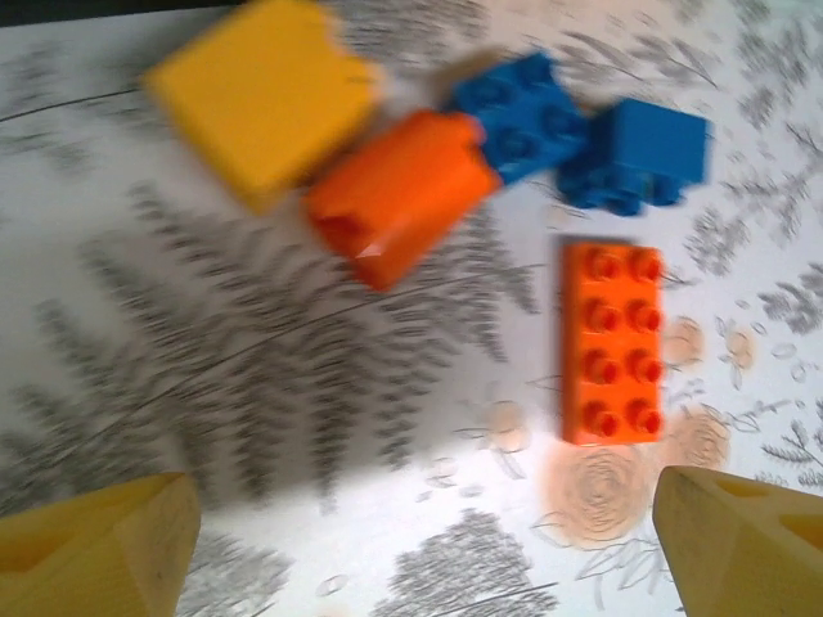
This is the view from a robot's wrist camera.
Measured against the chunkier red-orange brick at [400, 193], the smooth yellow brick at [264, 97] falls to the left in the image.
Measured against the flat red-orange brick at [614, 339], the smooth yellow brick at [264, 97] falls to the left in the image.
The vertical direction in the image that takes the gripper away from the smooth yellow brick at [264, 97] is down.
The correct sideways move for the gripper to avoid the glossy blue brick at [521, 115] is to the left.
Vertical direction in the photo, the flat red-orange brick at [614, 339] to the chunkier red-orange brick at [400, 193]: up.
best vertical move in the frame to get away from the glossy blue brick at [521, 115]: down
